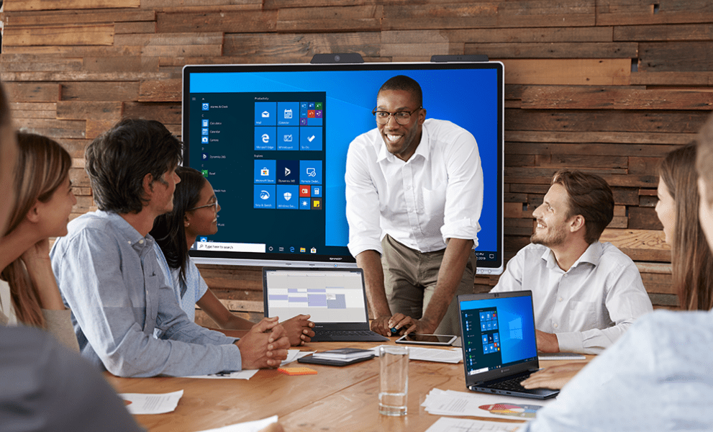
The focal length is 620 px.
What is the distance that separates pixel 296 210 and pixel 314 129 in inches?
19.1

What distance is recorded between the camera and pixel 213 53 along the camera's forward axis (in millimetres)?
3805

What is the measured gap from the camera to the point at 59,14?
4066mm

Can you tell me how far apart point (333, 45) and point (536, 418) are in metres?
3.23

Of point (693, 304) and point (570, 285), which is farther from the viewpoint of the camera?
point (570, 285)

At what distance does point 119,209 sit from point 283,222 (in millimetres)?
1793

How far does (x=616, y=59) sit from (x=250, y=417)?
9.51 feet

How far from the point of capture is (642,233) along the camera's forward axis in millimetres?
3301

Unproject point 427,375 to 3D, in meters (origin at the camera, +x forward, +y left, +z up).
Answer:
(1.68, -0.19, -0.44)

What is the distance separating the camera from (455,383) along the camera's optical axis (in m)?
1.60

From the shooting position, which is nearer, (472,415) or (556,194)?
(472,415)

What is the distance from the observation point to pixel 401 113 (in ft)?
9.75

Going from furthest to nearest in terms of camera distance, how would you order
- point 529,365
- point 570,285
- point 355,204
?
point 355,204
point 570,285
point 529,365

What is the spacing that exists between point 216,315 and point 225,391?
118 centimetres

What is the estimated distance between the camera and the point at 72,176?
4.04 meters

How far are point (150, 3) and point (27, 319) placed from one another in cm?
294

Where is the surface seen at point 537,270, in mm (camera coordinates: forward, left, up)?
(2439, -718, -215)

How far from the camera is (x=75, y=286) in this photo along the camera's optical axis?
1.65 m

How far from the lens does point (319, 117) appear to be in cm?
359

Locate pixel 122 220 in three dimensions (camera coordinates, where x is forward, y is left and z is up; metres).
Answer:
(1.81, 0.69, -0.01)

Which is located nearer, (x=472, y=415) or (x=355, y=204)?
(x=472, y=415)

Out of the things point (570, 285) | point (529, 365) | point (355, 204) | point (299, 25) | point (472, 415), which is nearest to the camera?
point (472, 415)

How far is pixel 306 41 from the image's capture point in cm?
369
